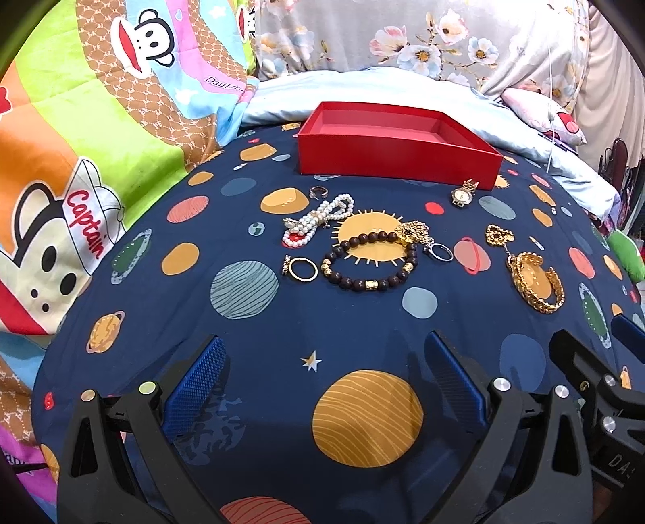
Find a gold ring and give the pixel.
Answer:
[302,269]

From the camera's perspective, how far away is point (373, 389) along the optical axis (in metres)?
0.112

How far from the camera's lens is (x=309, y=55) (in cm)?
88.8

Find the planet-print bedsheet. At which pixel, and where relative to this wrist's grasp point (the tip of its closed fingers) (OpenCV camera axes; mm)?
[258, 338], offset (-37, 9, 3)

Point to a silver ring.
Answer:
(441, 252)

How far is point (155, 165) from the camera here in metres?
0.252

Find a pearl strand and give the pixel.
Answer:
[318, 219]

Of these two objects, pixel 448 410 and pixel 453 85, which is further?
pixel 453 85

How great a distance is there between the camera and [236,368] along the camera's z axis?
121mm

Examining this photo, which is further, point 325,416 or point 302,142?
point 302,142

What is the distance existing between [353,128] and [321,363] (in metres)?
0.407

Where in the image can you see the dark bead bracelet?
(369, 262)

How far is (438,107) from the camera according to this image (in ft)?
1.612

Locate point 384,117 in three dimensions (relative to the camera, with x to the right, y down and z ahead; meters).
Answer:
(0.116, -0.273, 0.403)

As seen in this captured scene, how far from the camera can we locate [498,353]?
0.117 m

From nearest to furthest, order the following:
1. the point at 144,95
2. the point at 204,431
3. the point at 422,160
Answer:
the point at 204,431 → the point at 422,160 → the point at 144,95

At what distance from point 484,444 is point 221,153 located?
1.430 feet

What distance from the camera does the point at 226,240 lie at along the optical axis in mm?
195

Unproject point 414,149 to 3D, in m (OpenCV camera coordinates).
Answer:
(0.096, -0.118, 0.229)

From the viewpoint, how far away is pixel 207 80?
450mm

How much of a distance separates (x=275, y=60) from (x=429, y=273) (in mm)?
1284

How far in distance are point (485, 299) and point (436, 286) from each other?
0.039 metres
